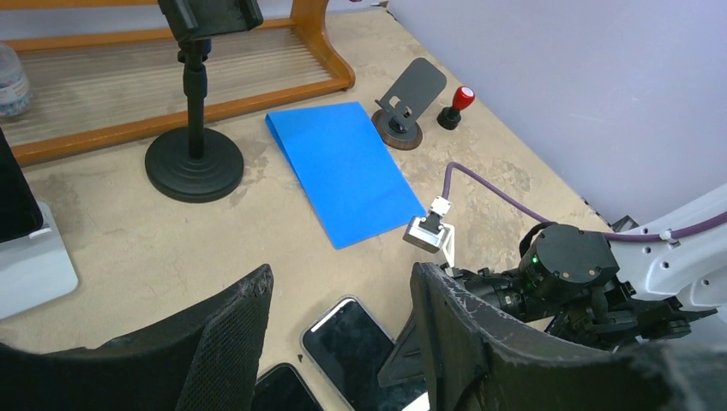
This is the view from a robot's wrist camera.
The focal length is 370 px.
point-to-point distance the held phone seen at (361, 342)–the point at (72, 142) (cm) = 38.5
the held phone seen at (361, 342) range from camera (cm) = 40.2
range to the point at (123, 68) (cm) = 50.2
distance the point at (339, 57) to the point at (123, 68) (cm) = 32.0
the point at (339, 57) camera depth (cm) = 62.9
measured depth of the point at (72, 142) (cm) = 39.9
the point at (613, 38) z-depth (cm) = 62.2
